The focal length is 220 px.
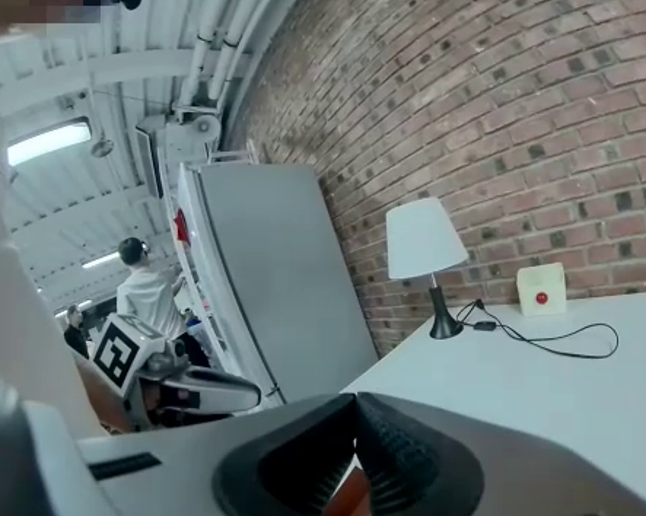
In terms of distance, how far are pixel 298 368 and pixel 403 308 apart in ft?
1.625

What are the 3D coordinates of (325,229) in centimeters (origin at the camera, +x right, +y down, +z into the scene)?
(1.2, -12.7, 99.0)

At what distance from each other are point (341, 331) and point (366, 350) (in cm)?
17.8

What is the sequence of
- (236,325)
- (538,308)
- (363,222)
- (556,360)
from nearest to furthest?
(556,360) → (538,308) → (236,325) → (363,222)

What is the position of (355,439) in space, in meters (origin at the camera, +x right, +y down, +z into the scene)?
(0.013, 0.092, 0.089)

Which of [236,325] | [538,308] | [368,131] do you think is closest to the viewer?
[538,308]

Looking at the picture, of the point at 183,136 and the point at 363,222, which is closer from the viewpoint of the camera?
the point at 363,222

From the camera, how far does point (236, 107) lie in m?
1.782

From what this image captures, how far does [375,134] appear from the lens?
2.572 ft

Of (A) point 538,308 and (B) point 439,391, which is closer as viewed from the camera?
(B) point 439,391

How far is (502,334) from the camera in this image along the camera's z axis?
388 millimetres

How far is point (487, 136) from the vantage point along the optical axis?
0.477 m

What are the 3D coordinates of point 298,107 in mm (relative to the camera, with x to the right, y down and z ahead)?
(-154, -821, 1112)

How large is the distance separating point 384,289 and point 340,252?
0.851 feet

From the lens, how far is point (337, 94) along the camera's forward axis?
875mm

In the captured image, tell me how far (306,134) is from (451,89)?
755 mm

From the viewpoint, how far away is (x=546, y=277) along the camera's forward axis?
0.372m

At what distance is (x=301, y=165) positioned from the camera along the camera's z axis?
99.4 centimetres

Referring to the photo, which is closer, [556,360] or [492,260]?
[556,360]

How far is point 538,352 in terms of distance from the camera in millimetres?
272

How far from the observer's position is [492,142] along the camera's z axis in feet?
1.547

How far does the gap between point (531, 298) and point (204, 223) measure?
3.189 feet

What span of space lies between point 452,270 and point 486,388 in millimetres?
463
